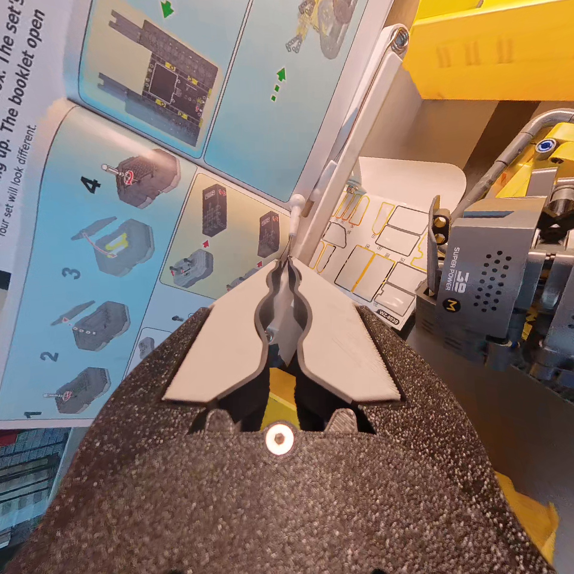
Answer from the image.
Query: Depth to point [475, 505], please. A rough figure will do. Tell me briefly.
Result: The range from the camera to point [475, 505] is 2 inches.
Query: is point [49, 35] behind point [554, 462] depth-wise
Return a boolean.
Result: False
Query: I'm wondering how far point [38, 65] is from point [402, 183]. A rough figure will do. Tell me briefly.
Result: A straight line from point [402, 183] to point [38, 65] would be 12 inches long.
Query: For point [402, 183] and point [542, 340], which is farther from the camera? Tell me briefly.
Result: Given point [402, 183] and point [542, 340], the farther one from the lens is point [402, 183].
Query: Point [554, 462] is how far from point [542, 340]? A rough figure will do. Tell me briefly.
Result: Taking depth into account, point [542, 340] and point [554, 462] are 7 inches apart.
